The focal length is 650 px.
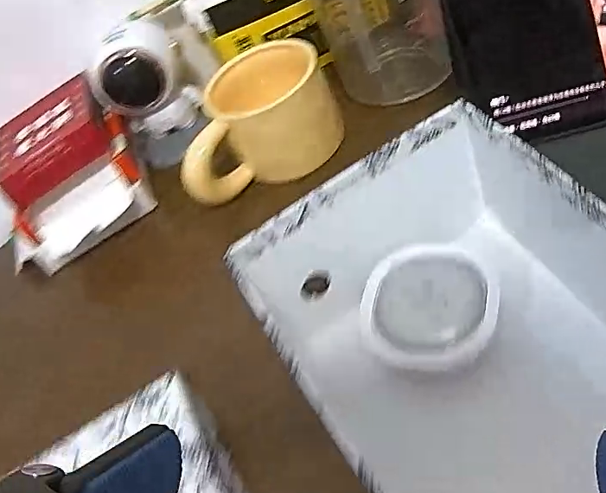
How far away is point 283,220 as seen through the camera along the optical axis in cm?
33.8

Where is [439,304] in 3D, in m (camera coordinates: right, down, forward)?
(0.076, 0.032, 0.355)

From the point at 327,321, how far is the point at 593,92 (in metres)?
0.248

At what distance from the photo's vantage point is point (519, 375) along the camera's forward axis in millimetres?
337

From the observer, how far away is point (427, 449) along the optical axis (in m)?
0.330

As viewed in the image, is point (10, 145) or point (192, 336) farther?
point (10, 145)

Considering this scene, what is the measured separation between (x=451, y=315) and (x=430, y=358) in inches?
1.15

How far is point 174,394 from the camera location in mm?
374

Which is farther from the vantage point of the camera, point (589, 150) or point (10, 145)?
point (10, 145)

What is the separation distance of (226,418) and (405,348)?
128mm

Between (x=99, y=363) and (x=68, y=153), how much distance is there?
17.5 cm

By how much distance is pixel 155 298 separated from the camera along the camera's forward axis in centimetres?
48.7

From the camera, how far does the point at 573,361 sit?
1.080ft

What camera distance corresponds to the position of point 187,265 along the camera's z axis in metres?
0.497

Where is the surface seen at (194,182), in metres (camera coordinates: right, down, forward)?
(-0.081, -0.048, 0.479)

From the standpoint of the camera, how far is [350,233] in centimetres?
36.7

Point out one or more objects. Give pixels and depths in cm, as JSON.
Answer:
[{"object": "pale yellow ceramic mug", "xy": [269, 122], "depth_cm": 46.7}]

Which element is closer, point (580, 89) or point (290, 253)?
point (290, 253)
